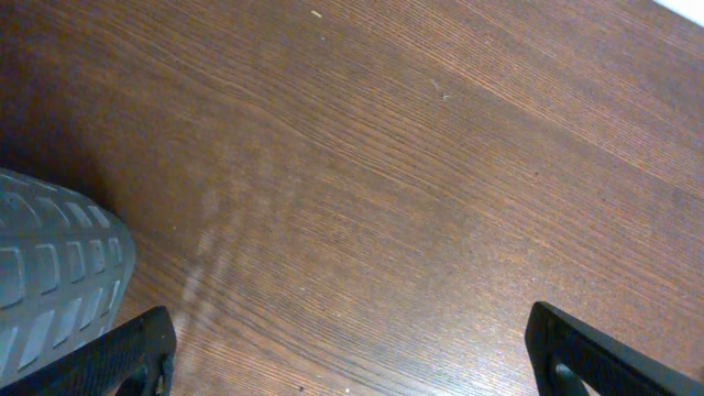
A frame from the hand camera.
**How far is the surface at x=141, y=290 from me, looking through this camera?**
It's roughly 10.8 in from the lens.

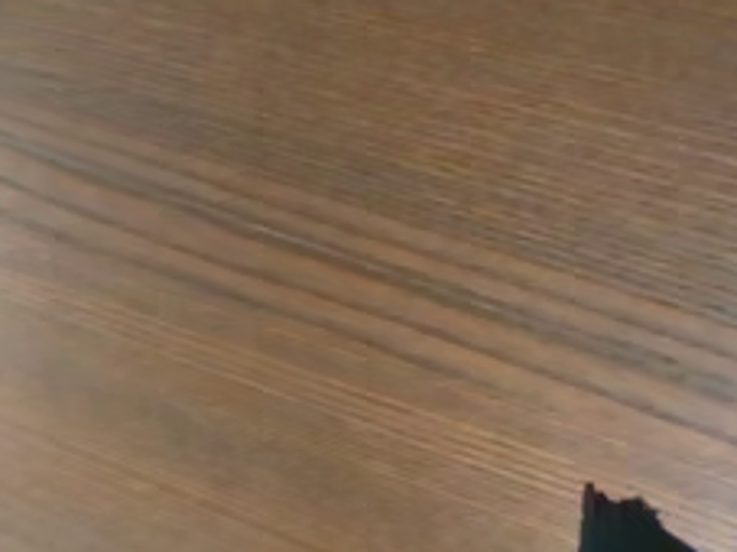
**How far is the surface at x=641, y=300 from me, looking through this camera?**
It's roughly 10.6 in from the lens.

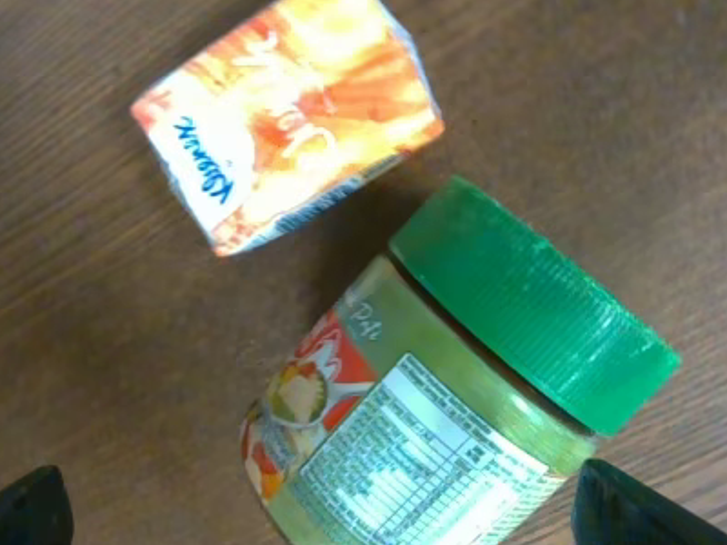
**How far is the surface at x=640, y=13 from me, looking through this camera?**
It's roughly 6.6 in from the lens.

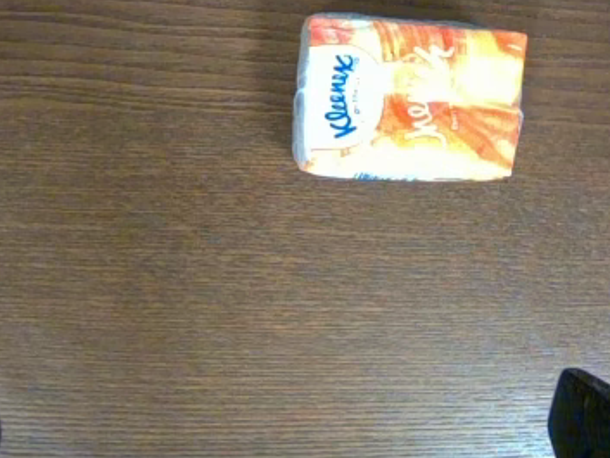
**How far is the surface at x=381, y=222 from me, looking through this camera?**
It's roughly 8.6 in from the lens.

